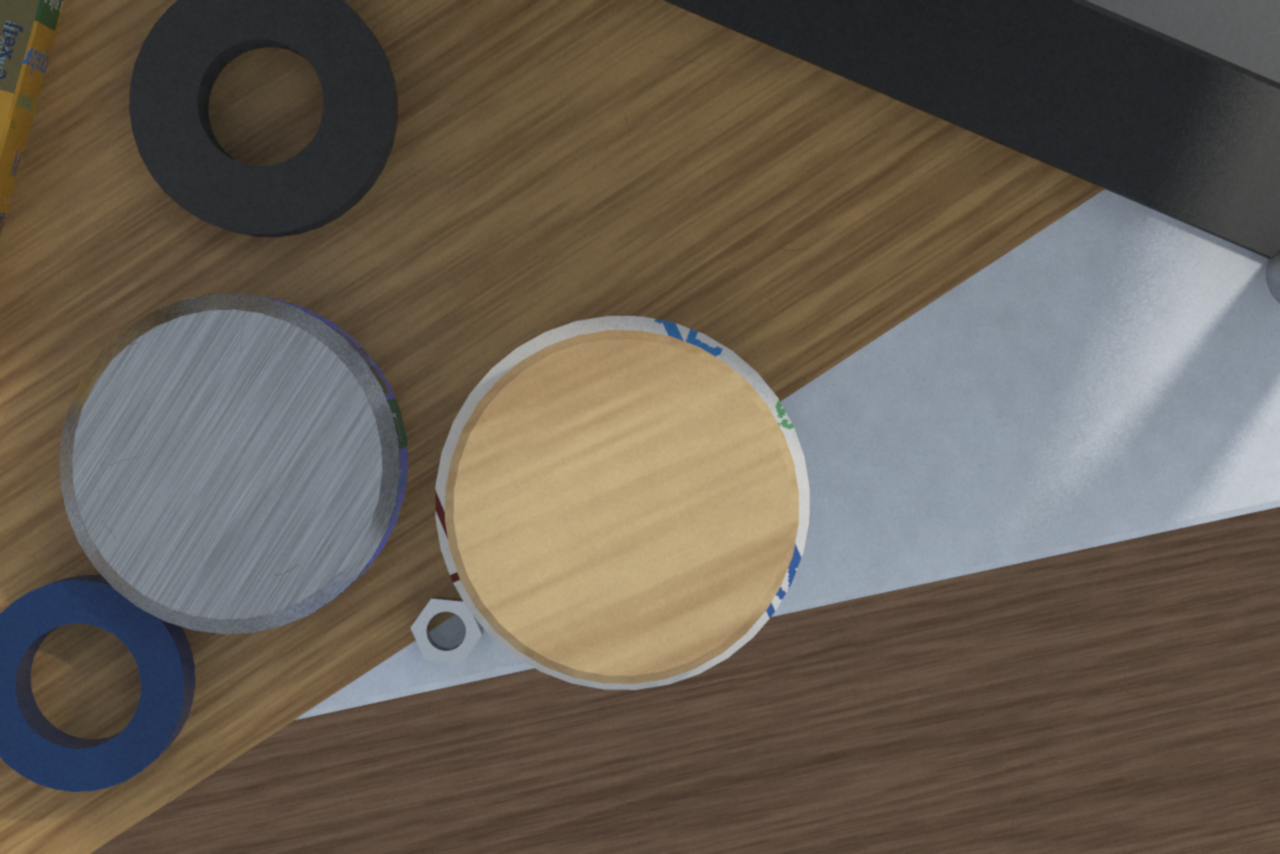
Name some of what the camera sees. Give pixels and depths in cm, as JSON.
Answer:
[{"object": "can", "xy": [233, 462], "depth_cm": 72.2}, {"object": "jar", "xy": [622, 502], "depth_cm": 62.5}]

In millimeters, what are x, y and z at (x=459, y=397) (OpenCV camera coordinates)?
(-47, -8, 757)

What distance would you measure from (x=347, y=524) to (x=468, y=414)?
0.300 feet

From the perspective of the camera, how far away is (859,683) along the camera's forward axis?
1399mm

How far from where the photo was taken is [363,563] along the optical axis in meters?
0.73

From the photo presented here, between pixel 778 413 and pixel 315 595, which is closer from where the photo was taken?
pixel 778 413

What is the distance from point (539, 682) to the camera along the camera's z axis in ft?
4.59

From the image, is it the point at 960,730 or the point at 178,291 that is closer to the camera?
the point at 178,291

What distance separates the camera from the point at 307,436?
722 millimetres

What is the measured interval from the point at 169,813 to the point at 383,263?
2.302 ft

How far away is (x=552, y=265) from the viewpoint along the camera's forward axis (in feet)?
2.48

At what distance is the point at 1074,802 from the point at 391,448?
74.9cm

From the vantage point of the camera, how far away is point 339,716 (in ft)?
4.59

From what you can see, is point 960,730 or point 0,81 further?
point 960,730

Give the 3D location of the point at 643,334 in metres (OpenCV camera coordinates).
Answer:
(0.001, -0.020, 0.625)

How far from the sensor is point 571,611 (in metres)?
0.62

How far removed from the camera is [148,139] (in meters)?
0.74

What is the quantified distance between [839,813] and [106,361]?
74.3cm
